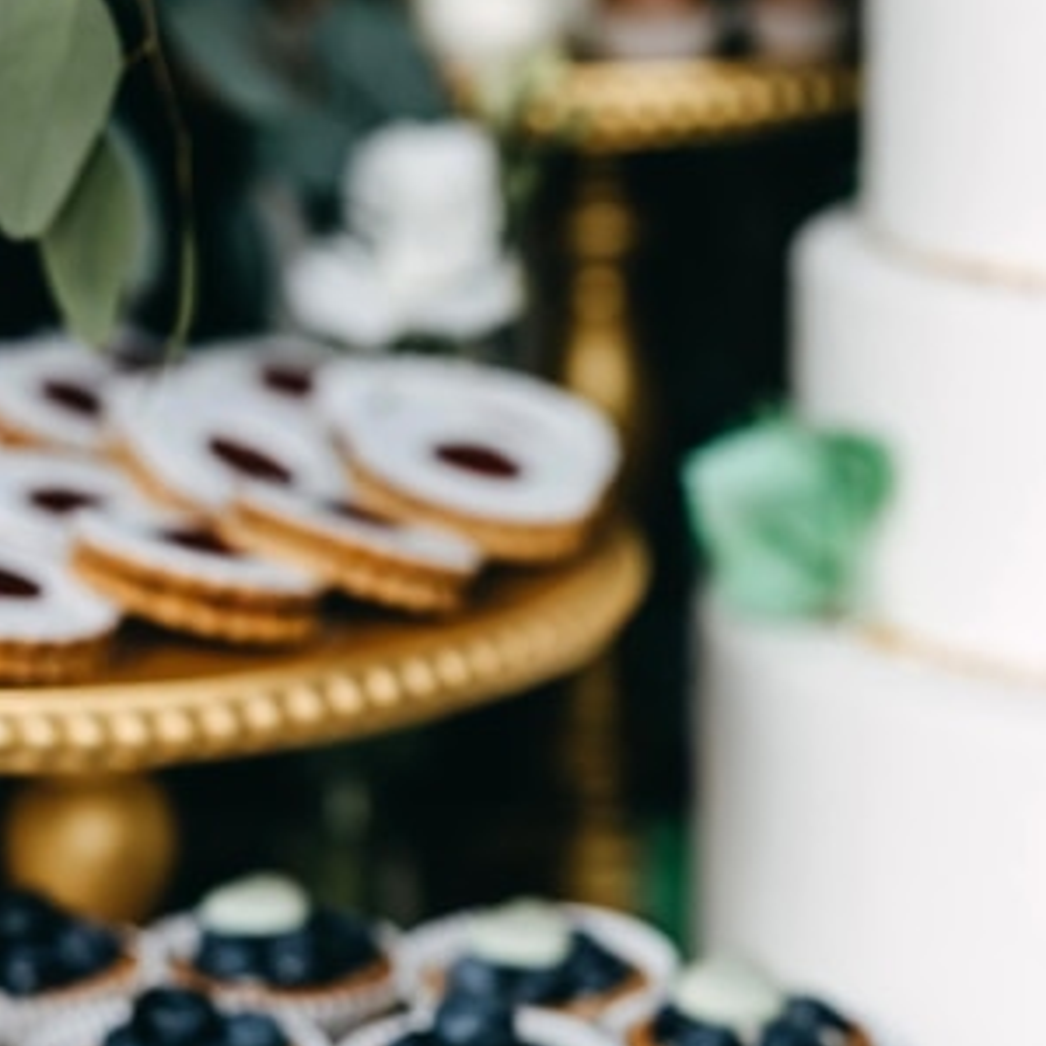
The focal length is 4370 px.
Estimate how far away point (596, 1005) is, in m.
0.844
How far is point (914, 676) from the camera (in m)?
0.895
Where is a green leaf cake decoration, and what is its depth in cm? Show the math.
Location: (785, 516)
Edges: (757, 613), (809, 428)
Span in pixels = √((809 - 757)² + (613 - 428)²) = 192 px
Real span ≈ 4.0 cm
Depth = focal length × real span / span in pixels = 4370 × 4.0 / 192 = 91.0 cm
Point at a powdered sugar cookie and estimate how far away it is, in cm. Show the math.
Location: (474, 449)
Edges: (320, 393), (603, 498)
Span in pixels = √((603 - 320)² + (498 - 393)²) = 302 px
Real span ≈ 6.4 cm
Depth = focal length × real span / span in pixels = 4370 × 6.4 / 302 = 92.6 cm
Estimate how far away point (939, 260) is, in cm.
90.0
